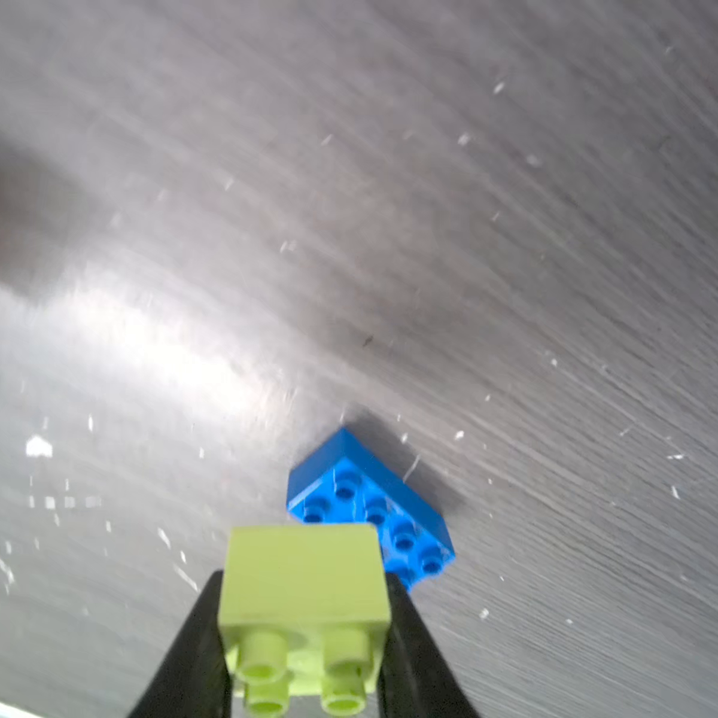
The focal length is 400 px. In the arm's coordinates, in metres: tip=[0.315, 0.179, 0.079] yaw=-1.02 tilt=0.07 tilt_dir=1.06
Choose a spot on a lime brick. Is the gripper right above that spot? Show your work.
Lime brick: at (303, 558)
Spot straight below the gripper: (317, 591)
Offset right in the picture ≈ -0.003 m
Offset up in the picture ≈ 0.015 m
Picture right, in the arm's axes = (cos(yaw), sin(yaw)) = (cos(-1.02), sin(-1.02)) = (0.523, -0.852)
Picture up, in the arm's axes = (-sin(yaw), cos(yaw)) = (0.852, 0.523)
Move = offset right × picture right + offset up × picture up = -0.003 × (0.523, -0.852) + 0.015 × (0.852, 0.523) = (0.011, 0.010) m
Goal = tip + move = (0.315, 0.179) + (0.011, 0.010) = (0.326, 0.189) m
Length of the move = √(0.011² + 0.010²) = 0.015 m
Lined up (within 0.02 m)? 0.015 < 0.02, so yes
